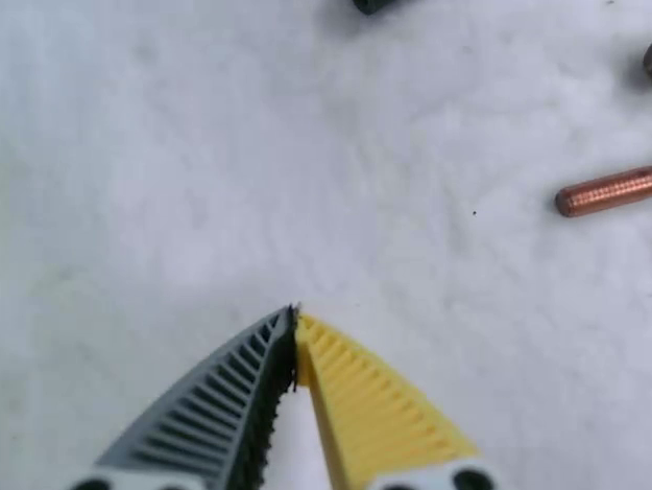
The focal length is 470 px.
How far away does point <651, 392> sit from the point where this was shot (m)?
0.14
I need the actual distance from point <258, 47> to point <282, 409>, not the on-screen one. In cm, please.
11
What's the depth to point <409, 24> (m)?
0.15
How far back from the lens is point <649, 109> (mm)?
147
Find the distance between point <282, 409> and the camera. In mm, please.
138
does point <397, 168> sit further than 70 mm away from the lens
Yep
